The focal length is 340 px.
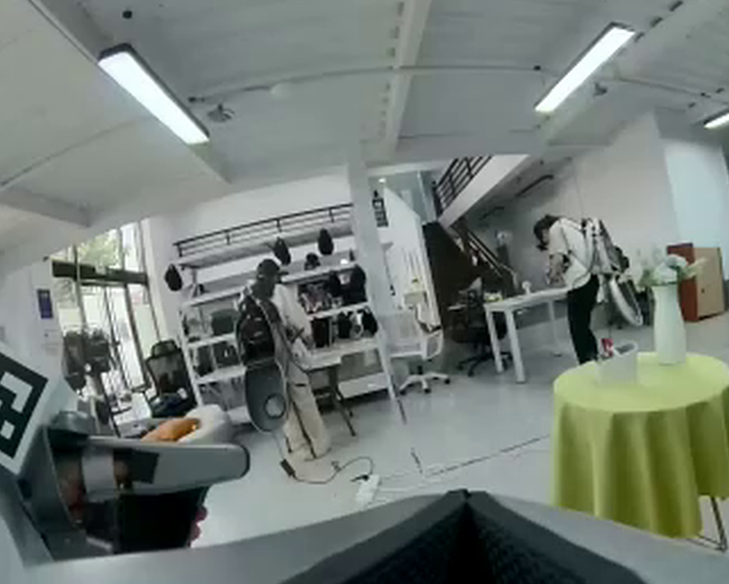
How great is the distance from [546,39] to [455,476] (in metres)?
3.302

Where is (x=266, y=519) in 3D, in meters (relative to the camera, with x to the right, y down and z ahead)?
(-0.607, 1.227, 1.728)

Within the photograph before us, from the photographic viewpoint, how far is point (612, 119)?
11.552 ft

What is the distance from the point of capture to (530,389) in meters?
2.552

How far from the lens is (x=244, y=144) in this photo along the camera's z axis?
3.599 metres

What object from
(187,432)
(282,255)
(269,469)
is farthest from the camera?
(282,255)

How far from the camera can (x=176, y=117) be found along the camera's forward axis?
2.274m

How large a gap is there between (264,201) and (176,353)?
16.421 ft

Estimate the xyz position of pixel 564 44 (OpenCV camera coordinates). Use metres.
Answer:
(1.517, -2.170, 2.264)

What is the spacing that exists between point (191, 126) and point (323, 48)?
3.562ft

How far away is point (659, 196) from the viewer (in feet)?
10.663

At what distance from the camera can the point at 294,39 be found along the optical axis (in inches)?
87.85

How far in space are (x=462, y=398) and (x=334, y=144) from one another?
10.265 feet

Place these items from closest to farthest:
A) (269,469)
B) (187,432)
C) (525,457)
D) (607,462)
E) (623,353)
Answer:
(607,462) → (623,353) → (525,457) → (269,469) → (187,432)

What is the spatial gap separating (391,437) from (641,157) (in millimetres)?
4576

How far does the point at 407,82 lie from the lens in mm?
2625

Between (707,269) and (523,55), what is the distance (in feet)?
10.881

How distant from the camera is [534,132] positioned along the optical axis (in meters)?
3.988

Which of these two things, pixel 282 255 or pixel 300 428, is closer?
pixel 300 428

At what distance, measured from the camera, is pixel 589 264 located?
2.147 meters

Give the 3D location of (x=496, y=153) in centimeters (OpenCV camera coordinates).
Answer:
(159.0, -181.4, 403.9)

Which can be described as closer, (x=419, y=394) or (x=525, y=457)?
(x=525, y=457)

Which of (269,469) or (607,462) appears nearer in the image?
(607,462)
